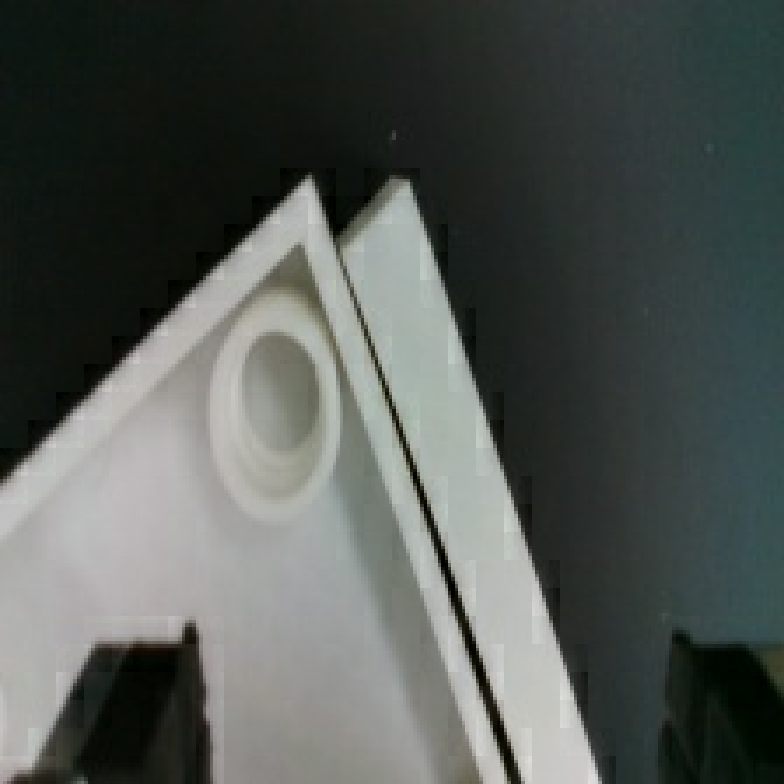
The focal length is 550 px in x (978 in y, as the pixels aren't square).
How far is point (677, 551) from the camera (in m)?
0.199
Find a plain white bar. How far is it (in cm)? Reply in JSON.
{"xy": [439, 456], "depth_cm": 15.1}
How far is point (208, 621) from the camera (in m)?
0.172
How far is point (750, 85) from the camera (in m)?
0.181
